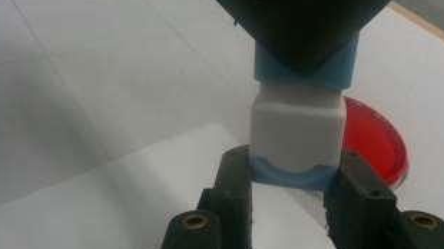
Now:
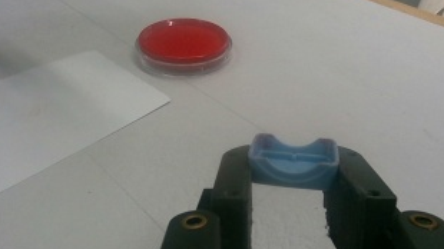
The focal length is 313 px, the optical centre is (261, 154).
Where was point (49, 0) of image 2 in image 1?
[147, 16]
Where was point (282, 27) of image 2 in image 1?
[440, 119]
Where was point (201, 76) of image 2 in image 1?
hidden
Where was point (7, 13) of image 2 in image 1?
[98, 32]
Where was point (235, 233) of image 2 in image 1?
on the gripper
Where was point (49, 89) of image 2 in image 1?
[166, 199]
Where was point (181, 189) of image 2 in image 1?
out of view
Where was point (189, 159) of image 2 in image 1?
out of view
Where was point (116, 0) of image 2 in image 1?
[230, 32]
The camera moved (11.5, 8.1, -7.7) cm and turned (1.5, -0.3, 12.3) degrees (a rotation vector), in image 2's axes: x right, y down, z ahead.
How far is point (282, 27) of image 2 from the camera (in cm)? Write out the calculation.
Match in image 1: (440, 119)
Lens distortion: small
Without the rotation = (440, 119) rotated by (-1.5, 0.3, -12.3) degrees = (431, 90)
Disparity in x = 431 - 282 = 149 px
Pixels from centre = 431 - 261 = 170 px
Depth = (focal length * move right - pixels from centre * move ahead) / disparity = (313 * 11.5 - 170 * (-7.7)) / 149 = (3599.5 - (-1309)) / 149 = 4908.5 / 149 = 32.9 cm
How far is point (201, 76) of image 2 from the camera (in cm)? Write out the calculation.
Match in image 1: hidden, so can't triangulate
Depth ~ 25.1 cm
